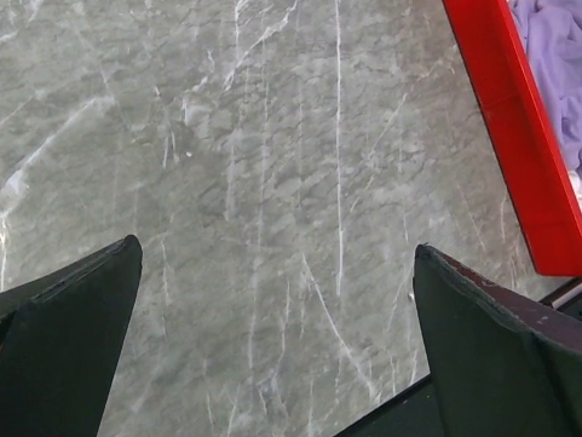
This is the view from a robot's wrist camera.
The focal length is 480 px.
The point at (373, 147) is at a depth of 18 inches.
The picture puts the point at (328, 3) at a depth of 18 inches.
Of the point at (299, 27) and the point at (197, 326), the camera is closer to the point at (197, 326).
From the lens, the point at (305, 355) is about 16 inches away.
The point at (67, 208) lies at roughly 13 inches from the camera.
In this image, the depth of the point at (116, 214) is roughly 13 inches.
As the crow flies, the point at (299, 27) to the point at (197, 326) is 11 inches.
